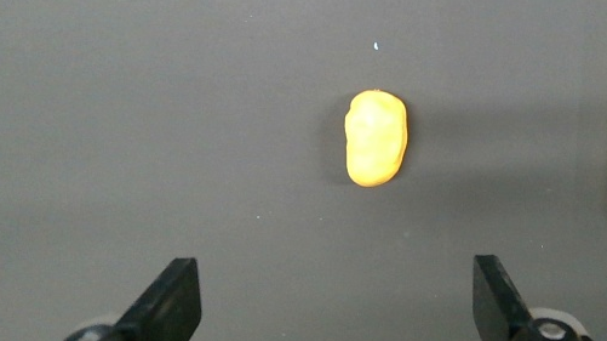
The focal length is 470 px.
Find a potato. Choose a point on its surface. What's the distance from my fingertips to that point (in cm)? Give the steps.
Where the fingertips would meet: pixel (337, 287), depth ~ 16.4 cm
Potato: pixel (374, 137), depth ~ 42.2 cm
Forward = object depth - fingertip depth = 42.2 - 16.4 = 25.8 cm
Right of the fingertips ~ 1.7 cm
Down from the fingertips ~ -3.7 cm
Total distance = sqrt(forward**2 + right**2 + down**2) = sqrt(25.8**2 + 1.7**2 + (-3.7)**2) = 26.1 cm
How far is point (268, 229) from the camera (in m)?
0.505
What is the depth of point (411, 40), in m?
0.464
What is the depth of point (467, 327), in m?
0.527
